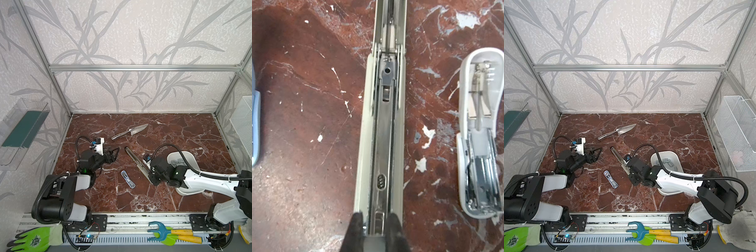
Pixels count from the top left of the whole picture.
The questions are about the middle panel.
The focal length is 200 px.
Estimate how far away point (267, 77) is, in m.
0.170
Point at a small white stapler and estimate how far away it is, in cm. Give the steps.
Position in the image: (481, 138)
Edges: (478, 219), (484, 48)
Apparent span = √((484 − 478)² + (219 − 48)²) = 171 px
True span ≈ 11.3 cm
Depth = focal length × true span / apparent span = 200 × 11.3 / 171 = 13.2 cm
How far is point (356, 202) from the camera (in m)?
0.149
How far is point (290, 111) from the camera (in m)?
0.165
